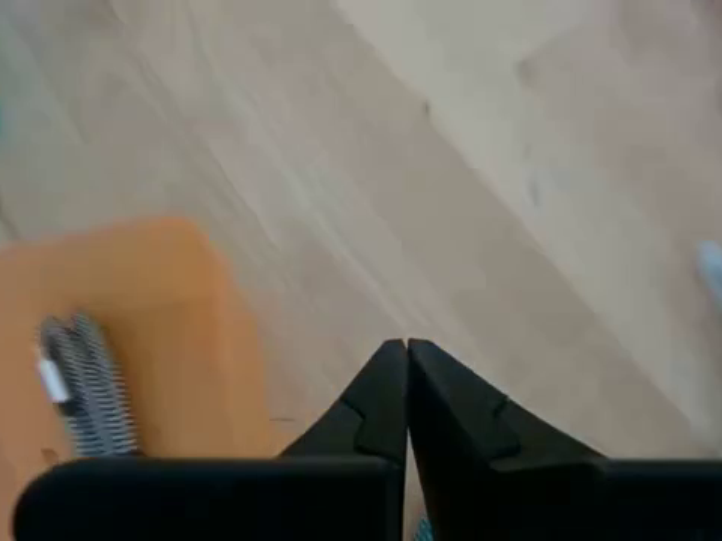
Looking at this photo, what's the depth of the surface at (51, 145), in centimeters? ~23.5 centimeters.
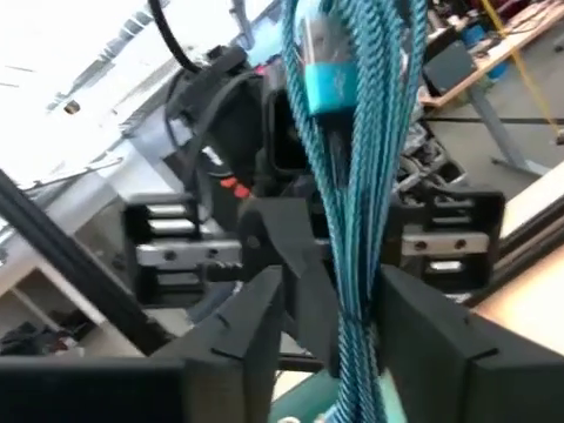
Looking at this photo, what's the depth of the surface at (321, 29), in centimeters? ~9.4 centimeters.
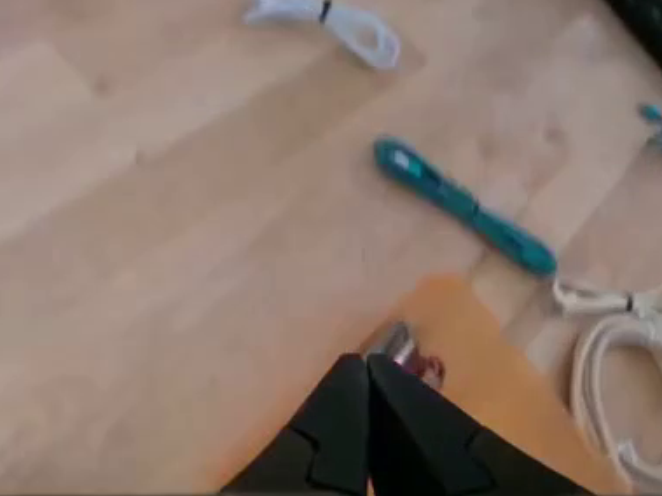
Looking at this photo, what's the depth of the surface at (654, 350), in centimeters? ~45.5 centimeters.
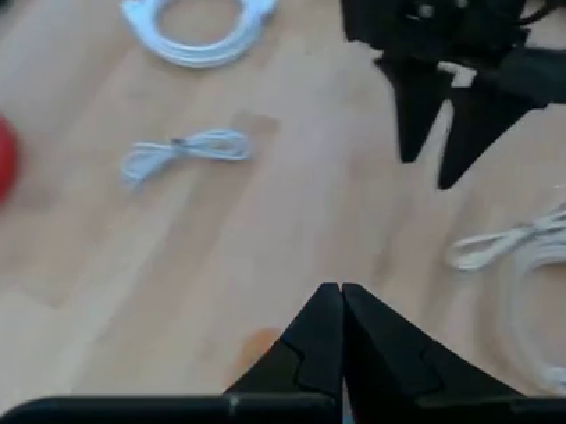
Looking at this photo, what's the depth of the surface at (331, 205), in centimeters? ~42.4 centimeters.
